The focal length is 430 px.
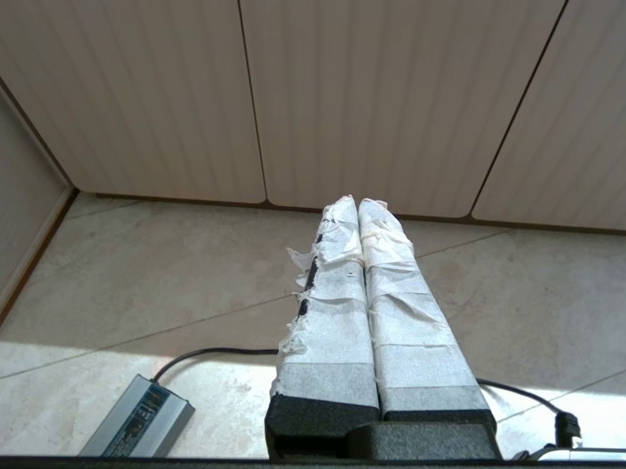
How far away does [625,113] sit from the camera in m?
0.648

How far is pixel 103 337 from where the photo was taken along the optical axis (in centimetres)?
78.7

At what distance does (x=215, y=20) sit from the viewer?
23.42 inches

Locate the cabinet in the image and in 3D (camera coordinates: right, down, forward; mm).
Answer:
[373, 98], at (97, -214, 675)

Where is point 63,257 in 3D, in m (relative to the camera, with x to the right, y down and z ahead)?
(-0.517, 0.049, 0.897)

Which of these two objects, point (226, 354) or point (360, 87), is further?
point (226, 354)

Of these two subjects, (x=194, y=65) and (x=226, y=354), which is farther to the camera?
(x=226, y=354)

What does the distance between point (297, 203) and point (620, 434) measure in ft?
2.308

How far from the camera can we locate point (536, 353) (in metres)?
0.762

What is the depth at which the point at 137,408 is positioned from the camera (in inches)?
25.97

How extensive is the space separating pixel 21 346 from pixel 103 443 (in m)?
0.287

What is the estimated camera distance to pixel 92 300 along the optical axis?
2.733 feet

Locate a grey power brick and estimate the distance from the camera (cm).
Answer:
[138,419], 64.9 cm

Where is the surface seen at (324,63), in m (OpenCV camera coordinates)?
(0.018, -0.252, 0.634)

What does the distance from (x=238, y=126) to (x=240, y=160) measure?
86 mm

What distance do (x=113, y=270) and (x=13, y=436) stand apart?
12.67 inches

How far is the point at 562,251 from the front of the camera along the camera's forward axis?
0.900 meters

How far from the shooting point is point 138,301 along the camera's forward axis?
832 millimetres
